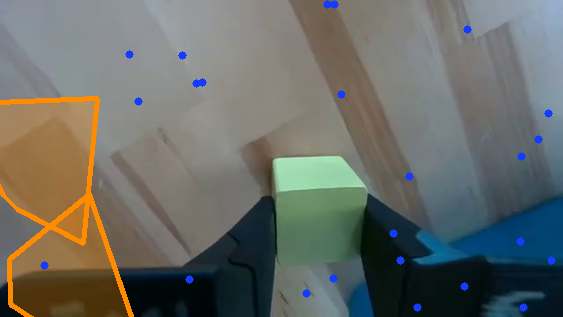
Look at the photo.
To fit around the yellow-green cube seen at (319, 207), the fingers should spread 0.029m.
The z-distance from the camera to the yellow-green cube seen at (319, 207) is 0.092m.
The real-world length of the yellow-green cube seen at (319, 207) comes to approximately 0.042m.
